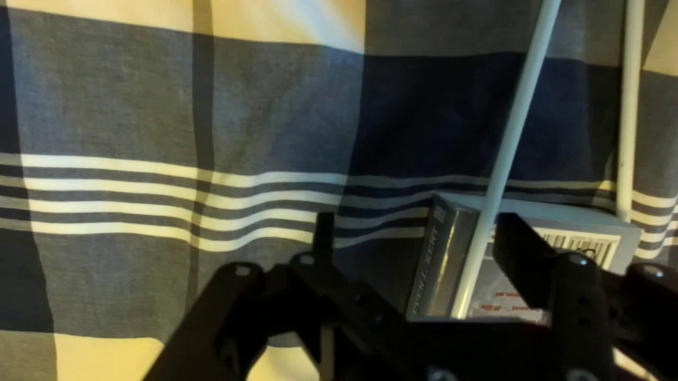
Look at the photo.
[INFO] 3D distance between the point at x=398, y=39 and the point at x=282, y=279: 11.7 cm.
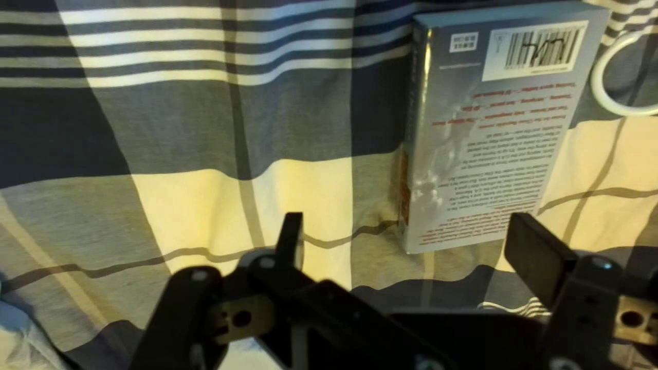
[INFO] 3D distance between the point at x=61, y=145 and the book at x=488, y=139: 26.1 cm.
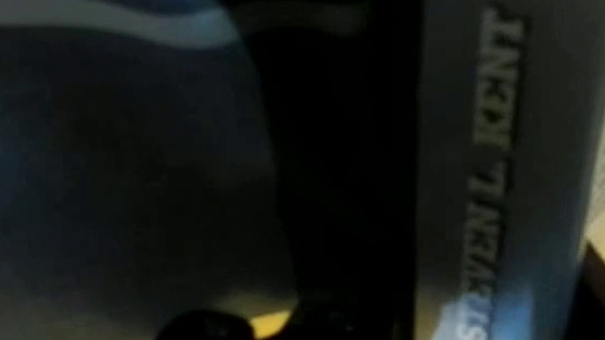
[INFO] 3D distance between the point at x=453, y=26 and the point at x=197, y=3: 5.6 cm.
